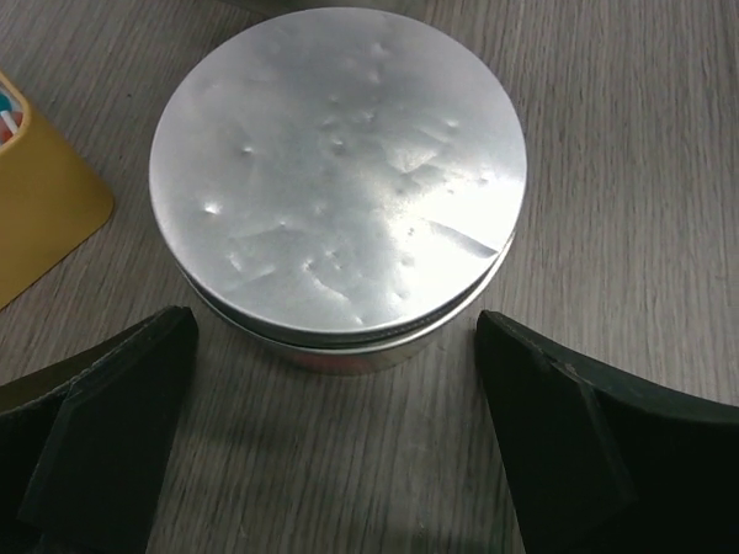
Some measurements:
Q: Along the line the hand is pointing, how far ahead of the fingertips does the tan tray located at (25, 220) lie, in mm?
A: 22mm
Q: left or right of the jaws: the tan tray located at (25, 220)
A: left
